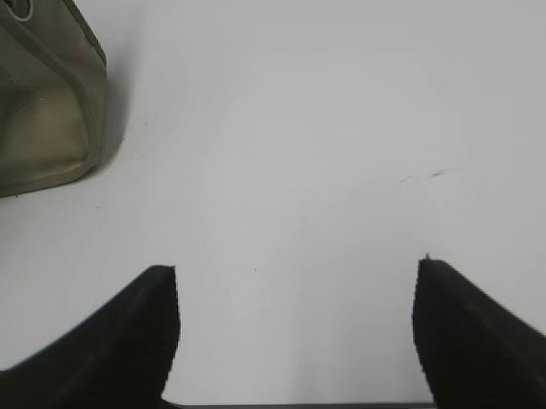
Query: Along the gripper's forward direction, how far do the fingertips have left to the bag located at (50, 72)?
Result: About 27.3 centimeters along the axis.
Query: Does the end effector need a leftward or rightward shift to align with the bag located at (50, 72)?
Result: Looks like left.
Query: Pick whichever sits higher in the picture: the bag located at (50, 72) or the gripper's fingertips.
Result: The bag located at (50, 72) is higher in the picture.
